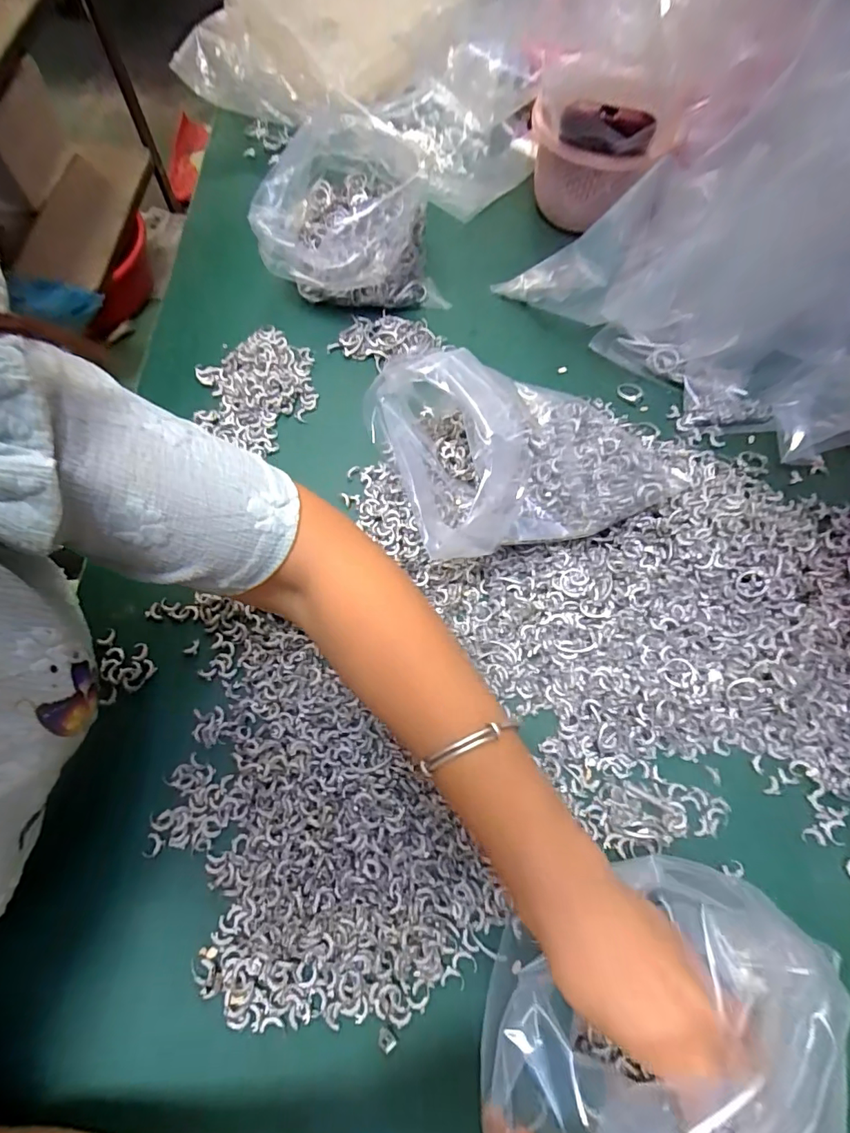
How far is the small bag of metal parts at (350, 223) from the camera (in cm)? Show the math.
Edges: (340, 112), (340, 306)
Physical size ~ 18.6 cm
Size in the image = 306 - 112 = 194 px
Focal length ~ 490 px
Distance = focal length * physical size / size in the image = 490 * 18.6 / 194 = 47.0 cm
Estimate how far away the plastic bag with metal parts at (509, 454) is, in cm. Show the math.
Edges: (393, 471), (680, 471)
Physical size ~ 21.4 cm
Size in the image = 680 - 393 = 287 px
Distance = focal length * physical size / size in the image = 490 * 21.4 / 287 = 36.5 cm
